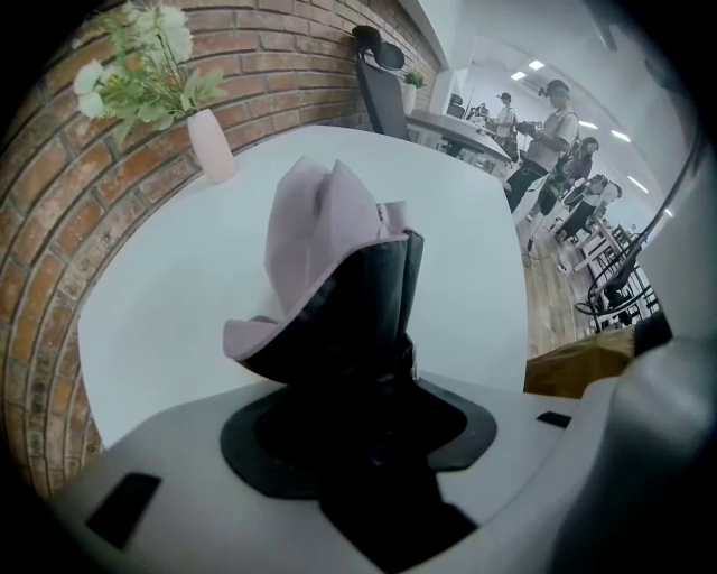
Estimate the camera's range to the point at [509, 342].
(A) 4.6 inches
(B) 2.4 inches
A
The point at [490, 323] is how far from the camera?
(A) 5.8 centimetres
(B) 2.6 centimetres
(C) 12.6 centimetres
C
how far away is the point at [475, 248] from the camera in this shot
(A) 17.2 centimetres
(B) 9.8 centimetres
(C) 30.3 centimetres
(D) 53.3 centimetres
A
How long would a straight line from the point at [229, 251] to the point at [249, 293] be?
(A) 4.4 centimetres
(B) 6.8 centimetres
B
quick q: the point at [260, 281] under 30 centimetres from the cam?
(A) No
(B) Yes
B
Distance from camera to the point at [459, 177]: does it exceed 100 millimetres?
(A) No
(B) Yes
B
